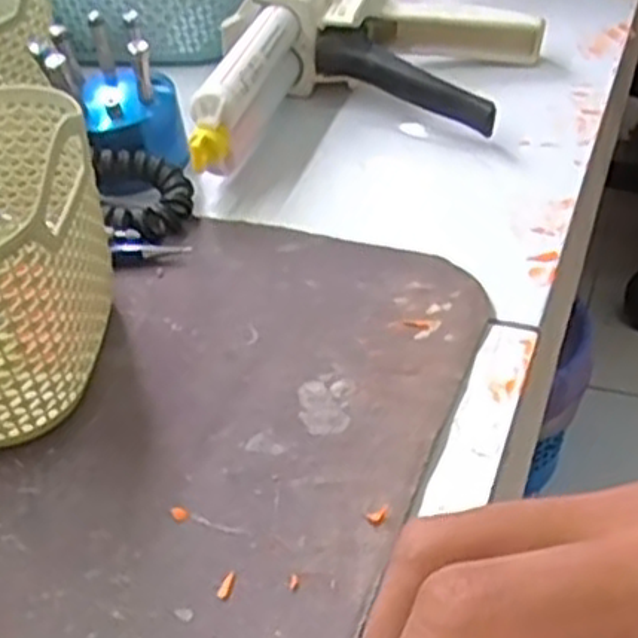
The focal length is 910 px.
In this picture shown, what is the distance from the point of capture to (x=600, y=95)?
0.461 m

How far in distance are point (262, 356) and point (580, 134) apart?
0.208 m

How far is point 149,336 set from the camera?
353mm

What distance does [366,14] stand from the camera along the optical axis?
0.478 metres

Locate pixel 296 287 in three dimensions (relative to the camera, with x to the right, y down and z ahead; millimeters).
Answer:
(-9, -13, 368)

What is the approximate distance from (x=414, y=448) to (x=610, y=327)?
1216 mm

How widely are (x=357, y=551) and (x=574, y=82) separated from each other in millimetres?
309

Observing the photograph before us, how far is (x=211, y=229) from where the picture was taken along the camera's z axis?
40.3 centimetres

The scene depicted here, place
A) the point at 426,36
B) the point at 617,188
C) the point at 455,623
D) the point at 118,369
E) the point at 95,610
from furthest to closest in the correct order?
the point at 617,188 > the point at 426,36 > the point at 118,369 > the point at 95,610 > the point at 455,623

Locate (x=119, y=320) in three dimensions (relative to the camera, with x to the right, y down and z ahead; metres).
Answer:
(-0.079, 0.001, 0.362)

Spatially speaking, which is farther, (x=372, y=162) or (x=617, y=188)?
(x=617, y=188)

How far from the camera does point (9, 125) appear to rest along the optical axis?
13.73 inches

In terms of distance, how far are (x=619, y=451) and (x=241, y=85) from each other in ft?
3.429

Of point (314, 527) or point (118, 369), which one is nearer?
point (314, 527)

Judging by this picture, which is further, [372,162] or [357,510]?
[372,162]

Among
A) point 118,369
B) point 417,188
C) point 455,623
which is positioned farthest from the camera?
point 417,188

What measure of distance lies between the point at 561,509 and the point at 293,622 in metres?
0.111

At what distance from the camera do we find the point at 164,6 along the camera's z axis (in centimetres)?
50.8

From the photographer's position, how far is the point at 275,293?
0.366m

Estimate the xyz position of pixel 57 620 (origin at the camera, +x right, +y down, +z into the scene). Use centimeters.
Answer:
(-7.5, 8.7, 26.2)

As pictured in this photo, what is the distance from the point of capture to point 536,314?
34.8 cm

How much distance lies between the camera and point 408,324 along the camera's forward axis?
343mm

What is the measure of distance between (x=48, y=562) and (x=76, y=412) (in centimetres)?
6.3
